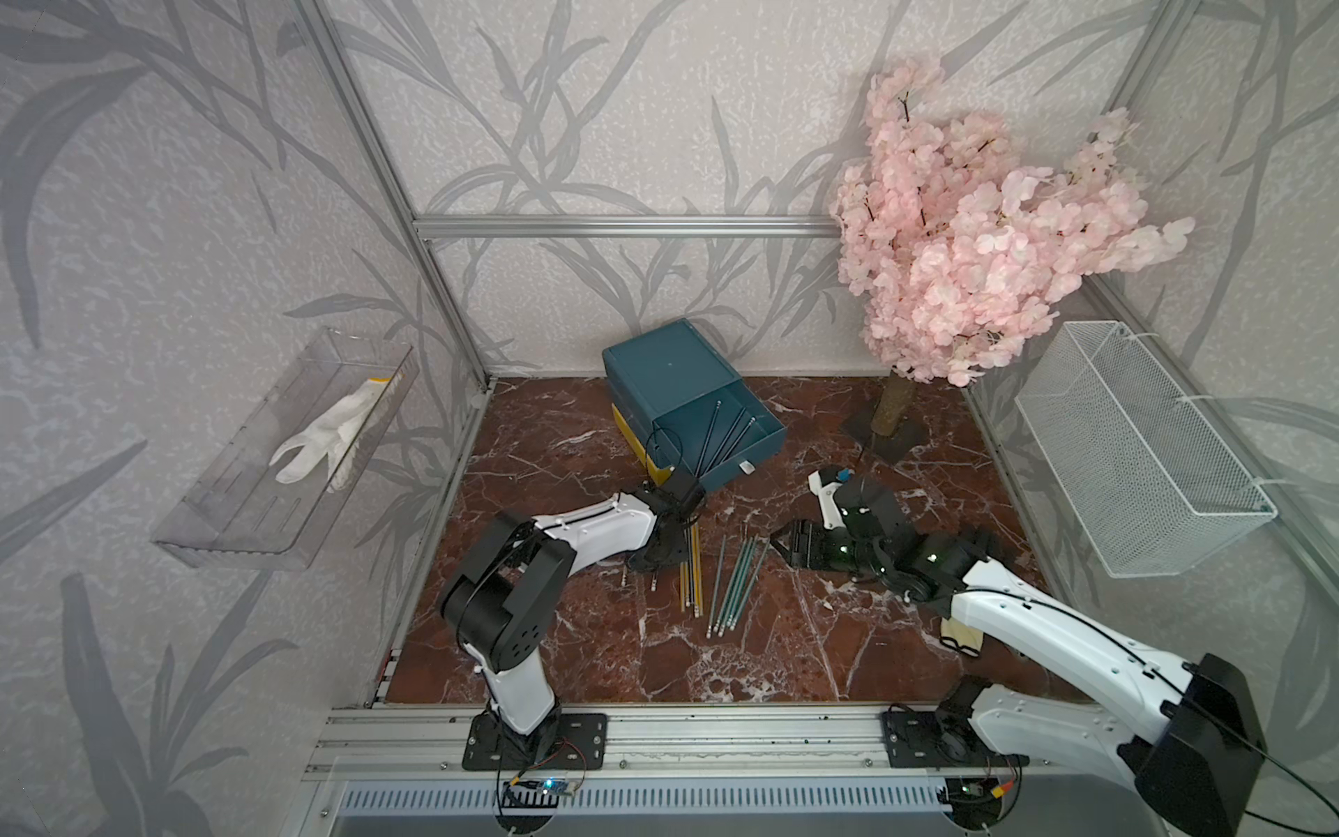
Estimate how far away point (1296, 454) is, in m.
0.595
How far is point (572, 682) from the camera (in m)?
0.807
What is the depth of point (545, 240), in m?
1.007
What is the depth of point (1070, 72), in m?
0.789
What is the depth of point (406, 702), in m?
0.789
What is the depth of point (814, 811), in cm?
70.4
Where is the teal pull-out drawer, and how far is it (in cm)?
(716, 435), 92.5 cm
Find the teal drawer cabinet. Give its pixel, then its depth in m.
(654, 372), 0.935 m
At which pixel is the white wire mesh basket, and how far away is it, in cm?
(1156, 496), 62.4 cm
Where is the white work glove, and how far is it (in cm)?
(337, 435), 64.8 cm
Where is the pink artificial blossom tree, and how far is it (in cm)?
(958, 247), 62.2 cm
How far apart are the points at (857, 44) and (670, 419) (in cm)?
63.5
